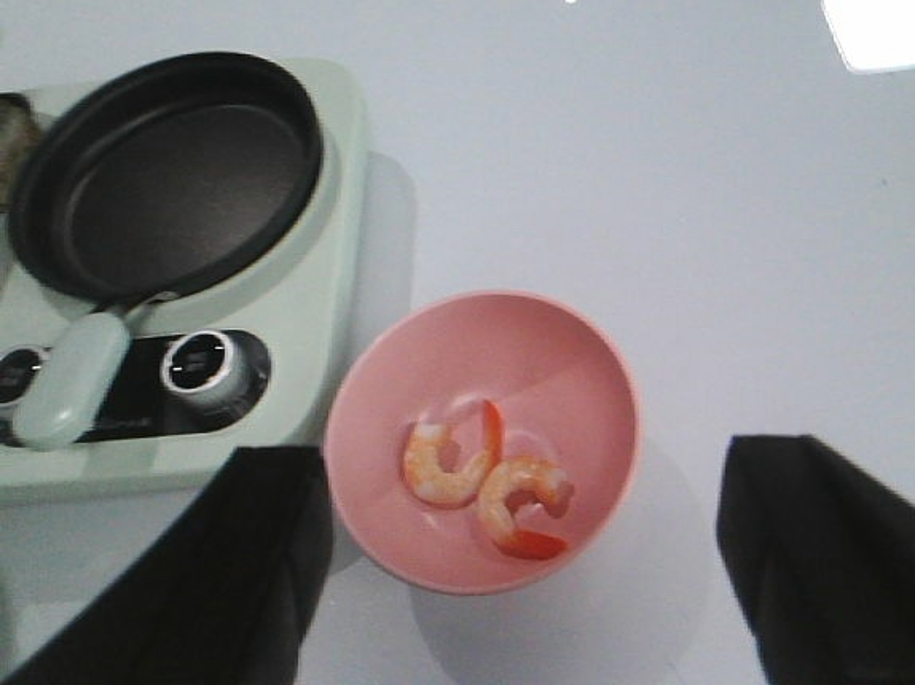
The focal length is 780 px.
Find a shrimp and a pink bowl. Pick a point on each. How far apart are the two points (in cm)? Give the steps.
Shrimp: pixel (440, 486), depth ≈ 36.2 cm
Pink bowl: pixel (515, 349), depth ≈ 37.4 cm
Offset across the image ≈ 7.1 cm
Depth offset = 37.4 - 36.2 = 1.2 cm
Total distance = √(offset across the image² + depth offset²) = √(7.1² + 1.2²) = 7.2 cm
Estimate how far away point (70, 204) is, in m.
0.431
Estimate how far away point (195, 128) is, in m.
0.454
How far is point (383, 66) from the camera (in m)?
0.547
